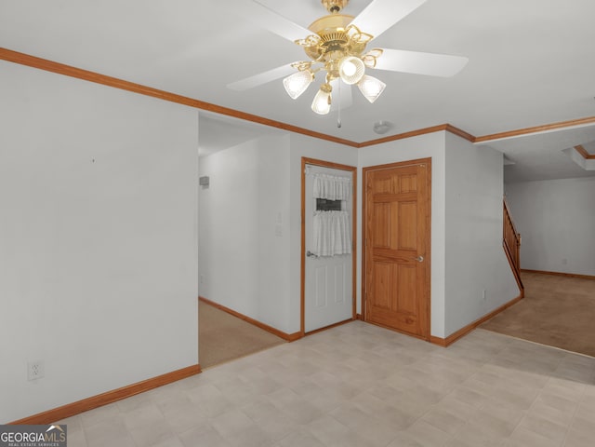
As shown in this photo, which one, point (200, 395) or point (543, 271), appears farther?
point (543, 271)

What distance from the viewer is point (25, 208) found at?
6.93 ft

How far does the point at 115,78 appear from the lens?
2432 millimetres

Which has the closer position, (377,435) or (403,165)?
(377,435)

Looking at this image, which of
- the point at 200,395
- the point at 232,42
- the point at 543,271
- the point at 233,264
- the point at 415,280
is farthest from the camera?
the point at 543,271

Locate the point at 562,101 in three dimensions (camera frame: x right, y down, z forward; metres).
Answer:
(2.38, -1.09, 2.83)

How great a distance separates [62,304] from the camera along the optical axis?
2.25m

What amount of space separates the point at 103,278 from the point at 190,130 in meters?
1.44

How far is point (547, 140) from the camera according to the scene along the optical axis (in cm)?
394

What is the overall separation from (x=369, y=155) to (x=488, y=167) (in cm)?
175

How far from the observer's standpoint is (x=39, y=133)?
216 centimetres

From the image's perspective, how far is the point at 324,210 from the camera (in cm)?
406

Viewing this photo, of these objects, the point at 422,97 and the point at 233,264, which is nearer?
the point at 422,97

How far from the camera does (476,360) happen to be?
125 inches

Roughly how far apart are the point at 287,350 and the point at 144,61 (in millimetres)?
2939

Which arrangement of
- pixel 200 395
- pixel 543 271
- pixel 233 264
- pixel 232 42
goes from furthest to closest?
pixel 543 271 > pixel 233 264 > pixel 200 395 > pixel 232 42

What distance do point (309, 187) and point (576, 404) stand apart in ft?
10.1

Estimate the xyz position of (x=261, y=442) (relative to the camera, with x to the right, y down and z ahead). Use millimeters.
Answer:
(-229, 1403, 2018)

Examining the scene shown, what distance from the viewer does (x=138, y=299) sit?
2.59 meters

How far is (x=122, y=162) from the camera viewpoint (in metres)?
2.52

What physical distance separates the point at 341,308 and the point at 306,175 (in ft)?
6.08

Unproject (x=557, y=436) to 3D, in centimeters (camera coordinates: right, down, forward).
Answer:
(171, 140, 208)

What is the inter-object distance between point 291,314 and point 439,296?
1.70 m
